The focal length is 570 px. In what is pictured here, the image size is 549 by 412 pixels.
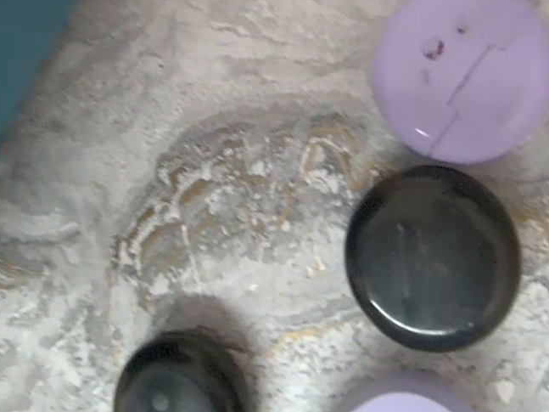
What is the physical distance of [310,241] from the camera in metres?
0.193

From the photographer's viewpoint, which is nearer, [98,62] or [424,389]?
[424,389]

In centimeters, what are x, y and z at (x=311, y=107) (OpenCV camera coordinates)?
(1.2, -3.2, 19.0)

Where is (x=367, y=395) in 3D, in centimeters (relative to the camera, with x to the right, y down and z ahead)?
(2.7, 5.0, 17.3)

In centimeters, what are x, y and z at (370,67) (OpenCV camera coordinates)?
(3.1, -4.3, 18.2)

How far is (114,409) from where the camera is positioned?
20.1cm

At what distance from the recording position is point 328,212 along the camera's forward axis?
7.50 inches

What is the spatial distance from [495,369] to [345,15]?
0.112m

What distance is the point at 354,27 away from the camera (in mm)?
182

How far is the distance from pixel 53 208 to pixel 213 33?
0.308ft

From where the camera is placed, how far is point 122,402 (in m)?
0.198

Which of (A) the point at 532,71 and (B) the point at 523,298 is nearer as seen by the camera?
(A) the point at 532,71

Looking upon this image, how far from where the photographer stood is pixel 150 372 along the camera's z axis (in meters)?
0.195

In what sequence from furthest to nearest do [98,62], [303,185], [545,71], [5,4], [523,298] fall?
[98,62]
[303,185]
[523,298]
[545,71]
[5,4]

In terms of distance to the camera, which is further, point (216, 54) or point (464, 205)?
point (216, 54)

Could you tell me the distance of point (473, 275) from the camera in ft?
0.519

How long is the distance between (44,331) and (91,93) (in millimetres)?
91

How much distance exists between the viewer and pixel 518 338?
6.84 inches

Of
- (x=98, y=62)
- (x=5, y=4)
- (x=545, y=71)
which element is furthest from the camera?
(x=98, y=62)

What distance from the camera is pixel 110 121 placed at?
21.8cm

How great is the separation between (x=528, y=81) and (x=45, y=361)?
0.202 meters

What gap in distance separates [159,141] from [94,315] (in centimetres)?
6.9

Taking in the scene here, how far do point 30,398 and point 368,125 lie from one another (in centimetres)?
17.1
